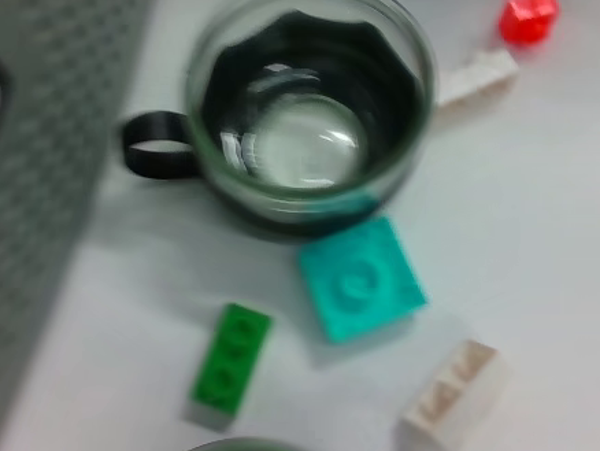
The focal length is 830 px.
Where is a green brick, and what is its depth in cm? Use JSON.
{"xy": [222, 383], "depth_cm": 25.4}
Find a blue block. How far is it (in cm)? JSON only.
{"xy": [362, 284], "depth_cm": 26.0}
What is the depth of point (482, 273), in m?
0.271
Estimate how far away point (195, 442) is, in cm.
25.9
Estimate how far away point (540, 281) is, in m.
0.269
